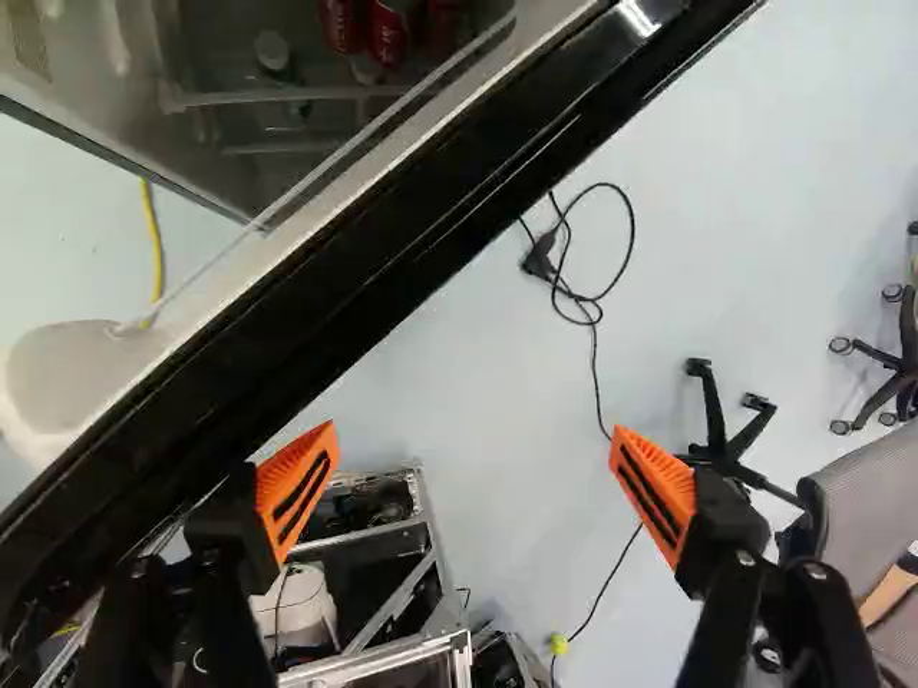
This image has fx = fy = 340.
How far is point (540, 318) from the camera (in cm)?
102.1
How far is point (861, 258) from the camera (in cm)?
136.4
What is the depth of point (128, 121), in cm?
31.6
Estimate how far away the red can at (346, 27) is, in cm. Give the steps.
Physical span: about 4.1 cm
Edges: (323, 27), (360, 27)
Span in pixels = 360 - 323 = 37 px
Distance = focal length * physical span / span in pixels = 340 * 4.1 / 37 = 37.7 cm
